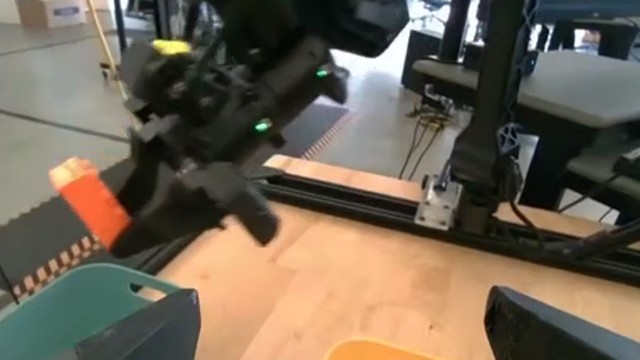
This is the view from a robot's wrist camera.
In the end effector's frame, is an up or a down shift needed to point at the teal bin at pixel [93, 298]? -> down
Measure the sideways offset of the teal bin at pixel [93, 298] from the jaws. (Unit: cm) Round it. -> left 22
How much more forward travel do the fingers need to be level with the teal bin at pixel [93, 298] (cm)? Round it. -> 30
